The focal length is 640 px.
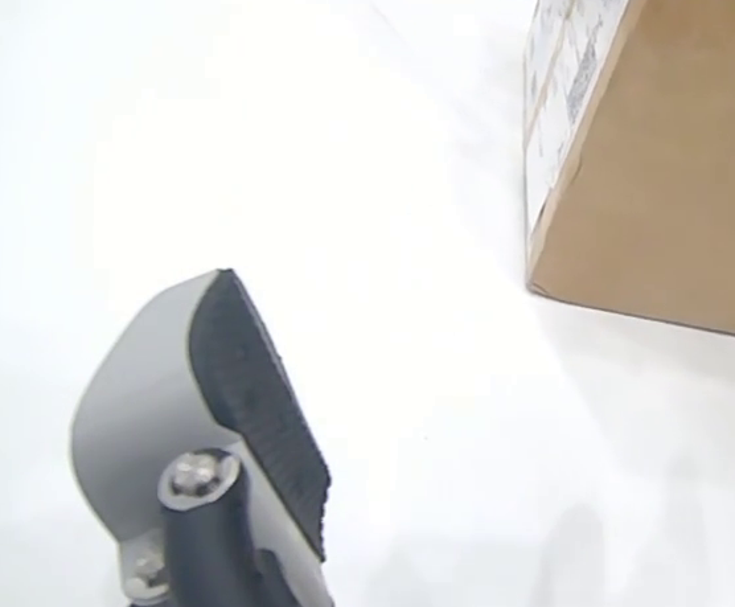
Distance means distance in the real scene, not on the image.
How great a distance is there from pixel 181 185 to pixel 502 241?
13.2 cm

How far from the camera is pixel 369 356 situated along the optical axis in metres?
0.229

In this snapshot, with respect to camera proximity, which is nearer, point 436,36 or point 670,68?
point 670,68

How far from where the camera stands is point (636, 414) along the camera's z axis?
0.727 ft

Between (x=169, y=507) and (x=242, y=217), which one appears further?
(x=242, y=217)

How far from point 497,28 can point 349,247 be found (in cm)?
24.9

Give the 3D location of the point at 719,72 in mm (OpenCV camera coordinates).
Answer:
(106, -72, 174)

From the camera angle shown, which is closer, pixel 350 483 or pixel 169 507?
pixel 169 507

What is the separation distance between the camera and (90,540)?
0.589 ft

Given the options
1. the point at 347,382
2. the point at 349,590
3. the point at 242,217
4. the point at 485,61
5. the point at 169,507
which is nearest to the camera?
the point at 169,507

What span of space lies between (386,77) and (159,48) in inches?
4.35

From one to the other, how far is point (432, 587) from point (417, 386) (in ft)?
0.222

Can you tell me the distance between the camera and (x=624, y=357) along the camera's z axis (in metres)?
0.241

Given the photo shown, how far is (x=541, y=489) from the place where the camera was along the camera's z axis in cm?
19.9

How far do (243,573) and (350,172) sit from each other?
0.776 feet

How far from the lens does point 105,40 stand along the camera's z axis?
336 millimetres

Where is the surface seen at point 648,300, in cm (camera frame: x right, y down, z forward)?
(11.6, -0.1, 24.8)

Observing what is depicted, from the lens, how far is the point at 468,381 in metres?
0.226

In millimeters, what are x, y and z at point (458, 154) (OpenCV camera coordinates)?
(44, -75, 318)

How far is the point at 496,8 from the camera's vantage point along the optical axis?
0.442m

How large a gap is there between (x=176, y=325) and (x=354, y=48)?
0.312 meters

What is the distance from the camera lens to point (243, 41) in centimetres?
35.6

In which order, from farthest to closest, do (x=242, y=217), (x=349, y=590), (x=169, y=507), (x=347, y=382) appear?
1. (x=242, y=217)
2. (x=347, y=382)
3. (x=349, y=590)
4. (x=169, y=507)
